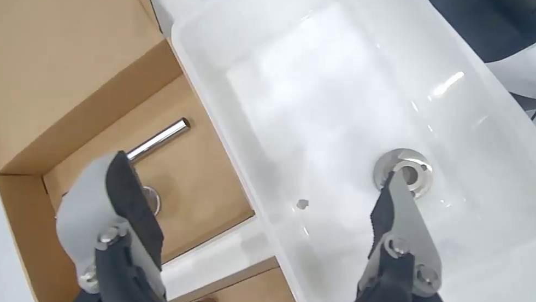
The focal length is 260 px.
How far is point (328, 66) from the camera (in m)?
0.29
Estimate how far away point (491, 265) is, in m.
0.25
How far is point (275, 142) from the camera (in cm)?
30.6
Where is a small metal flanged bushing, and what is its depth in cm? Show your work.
Position in the image: (404, 160)
Edge pixels: (375, 165), (432, 177)
Span in the image = √((432 − 375)² + (177 − 165)²) = 58 px
True span ≈ 5.7 cm
Depth = focal length × true span / span in the image = 260 × 5.7 / 58 = 25.6 cm
